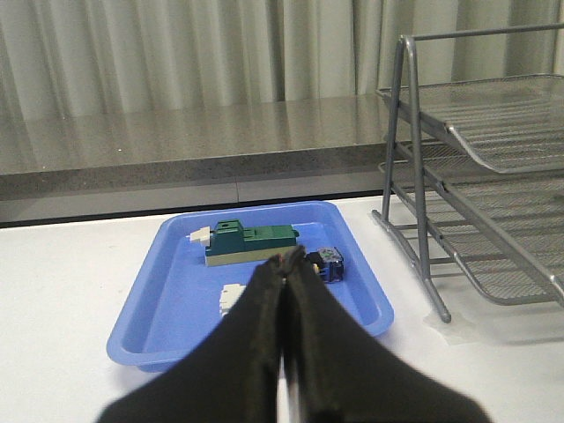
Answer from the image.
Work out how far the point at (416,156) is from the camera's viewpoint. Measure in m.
0.45
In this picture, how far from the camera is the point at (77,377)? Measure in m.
0.39
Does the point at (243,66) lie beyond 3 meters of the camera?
no
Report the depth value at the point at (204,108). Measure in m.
1.25
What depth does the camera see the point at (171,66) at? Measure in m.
1.22
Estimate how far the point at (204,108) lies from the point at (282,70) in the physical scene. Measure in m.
0.26
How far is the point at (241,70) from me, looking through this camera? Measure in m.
1.27
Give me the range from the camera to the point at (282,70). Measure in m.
1.28
